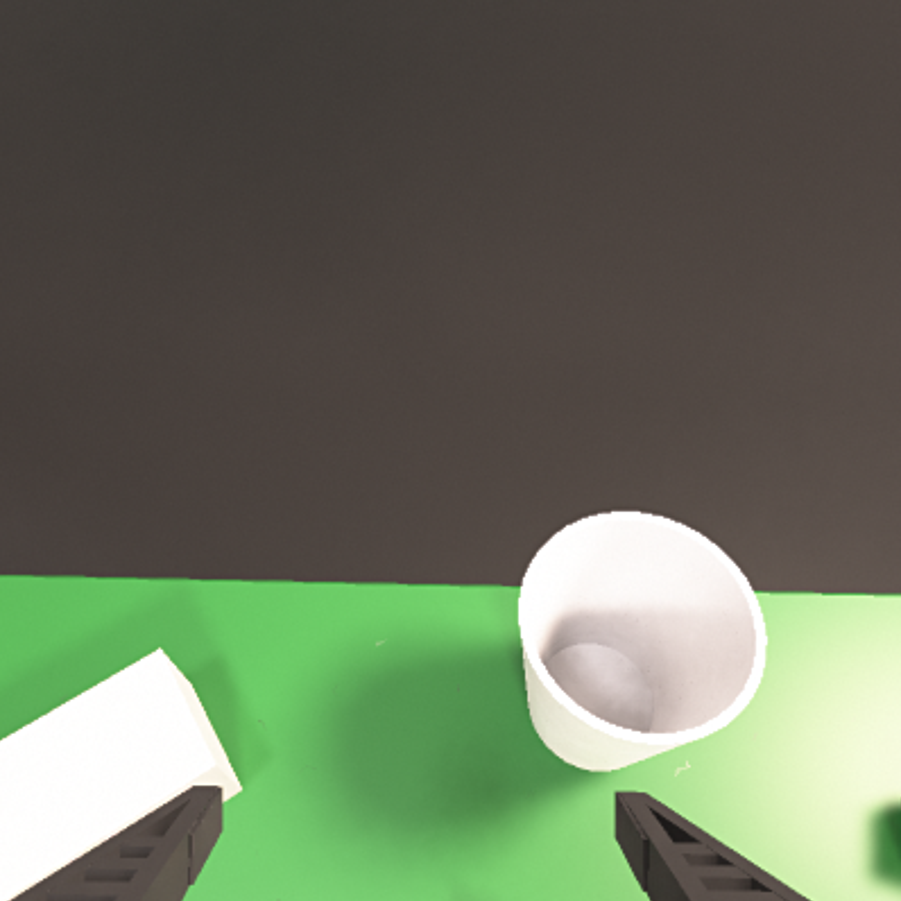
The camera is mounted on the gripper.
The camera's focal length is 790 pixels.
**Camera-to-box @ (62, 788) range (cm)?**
30 centimetres

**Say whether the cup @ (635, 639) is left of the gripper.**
Nope

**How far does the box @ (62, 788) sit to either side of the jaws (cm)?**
Left 14 centimetres

